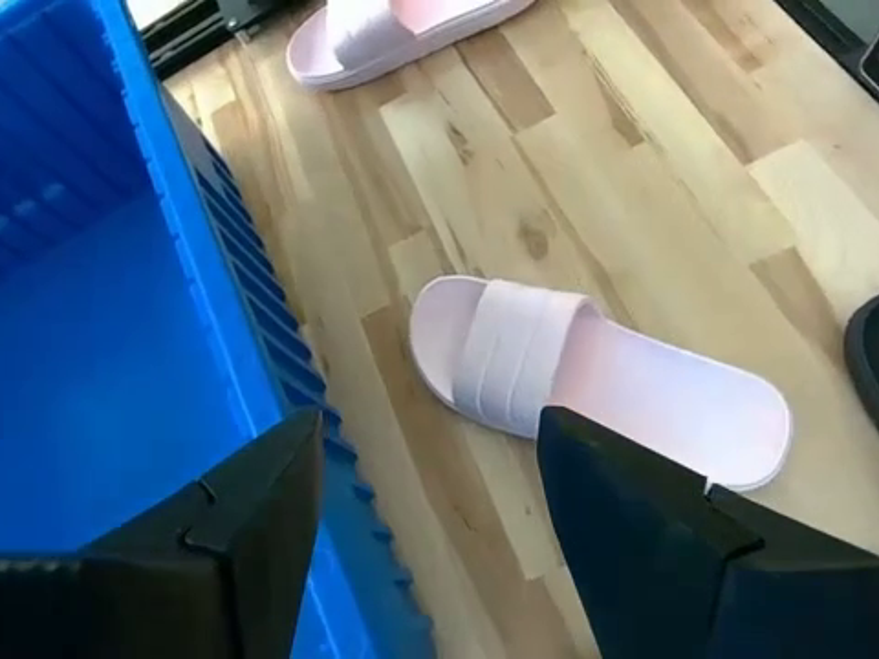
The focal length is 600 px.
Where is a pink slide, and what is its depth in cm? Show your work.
Location: (520, 350)
Edge pixels: (411, 331), (790, 425)
Size in pixels = √((790 − 411)² + (425 − 331)²) = 390 px
Physical size ≈ 23.9 cm
Distance = focal length × physical size ÷ size in pixels = 600 × 23.9 ÷ 390 = 36.8 cm
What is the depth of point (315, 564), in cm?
23.3
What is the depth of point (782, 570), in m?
0.052
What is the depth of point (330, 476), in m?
0.349
